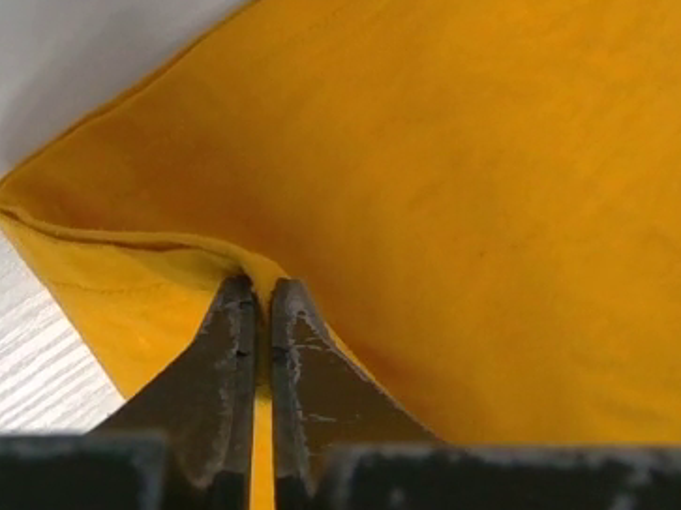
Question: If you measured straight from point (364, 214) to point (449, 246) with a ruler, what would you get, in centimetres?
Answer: Around 3.1 centimetres

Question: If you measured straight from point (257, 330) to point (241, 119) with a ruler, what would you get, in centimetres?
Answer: Around 10.0 centimetres

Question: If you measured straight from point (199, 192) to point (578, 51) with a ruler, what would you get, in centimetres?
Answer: Around 11.6 centimetres

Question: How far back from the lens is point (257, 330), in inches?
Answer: Around 4.7 inches

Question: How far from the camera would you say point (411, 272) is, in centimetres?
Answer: Around 24.5 centimetres

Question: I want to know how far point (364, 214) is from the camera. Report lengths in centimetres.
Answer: Around 23.2 centimetres

